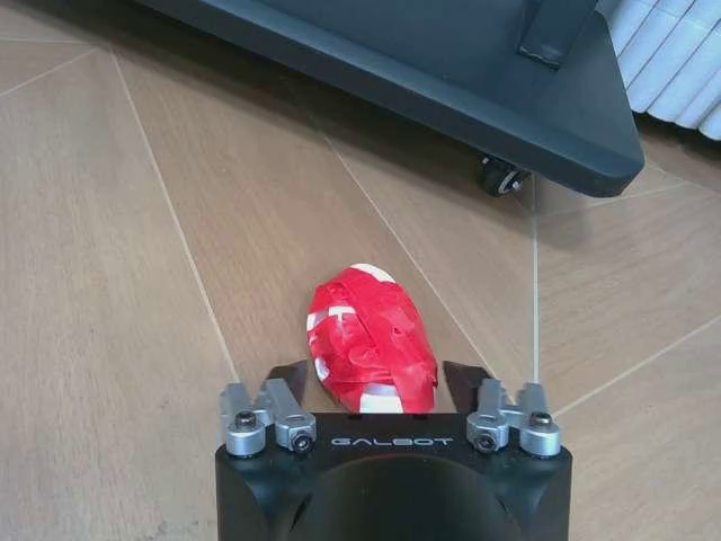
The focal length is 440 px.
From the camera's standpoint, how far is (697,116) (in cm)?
54.1

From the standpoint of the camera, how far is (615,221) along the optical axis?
415 millimetres

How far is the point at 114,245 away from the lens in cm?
25.1

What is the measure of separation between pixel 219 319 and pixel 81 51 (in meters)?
0.29

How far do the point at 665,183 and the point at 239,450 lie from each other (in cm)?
55.8

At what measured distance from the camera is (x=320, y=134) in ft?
1.23

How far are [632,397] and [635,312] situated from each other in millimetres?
83

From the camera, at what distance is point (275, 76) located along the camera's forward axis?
416mm

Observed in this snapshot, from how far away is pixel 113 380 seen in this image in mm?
204

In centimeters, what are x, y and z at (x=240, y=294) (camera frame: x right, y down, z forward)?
(-6.6, 1.2, 25.3)

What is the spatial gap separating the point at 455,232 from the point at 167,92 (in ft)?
0.85

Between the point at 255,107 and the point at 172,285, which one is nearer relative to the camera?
the point at 172,285

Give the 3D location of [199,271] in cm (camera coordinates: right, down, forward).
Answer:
(-9.0, -0.2, 25.6)

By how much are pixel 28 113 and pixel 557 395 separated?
396 millimetres

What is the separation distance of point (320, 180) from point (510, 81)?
0.16m

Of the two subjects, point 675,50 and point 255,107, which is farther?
point 675,50

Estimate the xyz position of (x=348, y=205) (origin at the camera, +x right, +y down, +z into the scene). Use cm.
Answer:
(-0.5, -5.1, 32.7)

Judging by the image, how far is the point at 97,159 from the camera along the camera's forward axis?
29.0cm

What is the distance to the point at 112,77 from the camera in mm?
351

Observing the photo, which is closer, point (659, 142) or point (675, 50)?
point (675, 50)

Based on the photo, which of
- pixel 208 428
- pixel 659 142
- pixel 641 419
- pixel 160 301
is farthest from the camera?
pixel 659 142

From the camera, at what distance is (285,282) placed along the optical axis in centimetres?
26.7

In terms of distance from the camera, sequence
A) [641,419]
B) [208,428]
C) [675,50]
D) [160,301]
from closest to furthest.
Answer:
[208,428], [160,301], [641,419], [675,50]
